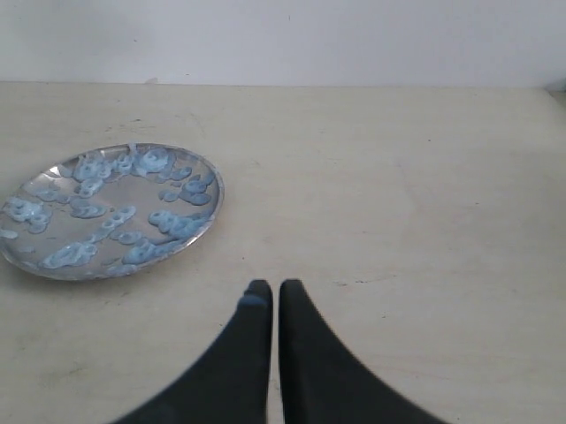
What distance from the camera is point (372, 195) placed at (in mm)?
435

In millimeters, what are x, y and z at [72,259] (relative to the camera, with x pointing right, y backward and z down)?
(-173, -364, 54)

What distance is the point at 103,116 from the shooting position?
0.59 meters

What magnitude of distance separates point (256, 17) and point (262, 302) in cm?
56.5

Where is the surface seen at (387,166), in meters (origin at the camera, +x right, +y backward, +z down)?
(0.117, -0.479, -0.030)

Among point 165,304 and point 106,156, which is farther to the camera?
point 106,156

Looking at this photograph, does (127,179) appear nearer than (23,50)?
Yes

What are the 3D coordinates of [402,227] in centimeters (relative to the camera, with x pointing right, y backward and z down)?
(10.9, -39.4, 3.0)

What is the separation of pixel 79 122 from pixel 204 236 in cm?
30.5

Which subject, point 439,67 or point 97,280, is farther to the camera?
point 439,67

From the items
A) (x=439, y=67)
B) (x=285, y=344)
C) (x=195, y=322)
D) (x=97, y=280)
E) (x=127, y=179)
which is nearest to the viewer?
(x=285, y=344)

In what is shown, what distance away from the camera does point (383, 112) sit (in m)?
0.59

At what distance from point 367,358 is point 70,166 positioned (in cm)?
36.4

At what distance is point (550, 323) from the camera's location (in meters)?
0.31

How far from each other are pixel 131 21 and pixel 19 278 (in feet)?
1.35

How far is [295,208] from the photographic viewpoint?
41.8 centimetres

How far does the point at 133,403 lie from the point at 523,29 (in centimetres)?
61.7

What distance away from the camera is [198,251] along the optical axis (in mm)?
371

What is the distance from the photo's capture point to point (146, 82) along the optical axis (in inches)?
26.79

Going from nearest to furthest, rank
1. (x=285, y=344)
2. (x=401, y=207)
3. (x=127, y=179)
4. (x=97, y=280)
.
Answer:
(x=285, y=344), (x=97, y=280), (x=401, y=207), (x=127, y=179)

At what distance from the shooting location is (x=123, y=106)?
0.62 metres

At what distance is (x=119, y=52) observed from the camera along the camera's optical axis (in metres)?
0.65

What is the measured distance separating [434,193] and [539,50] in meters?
0.32
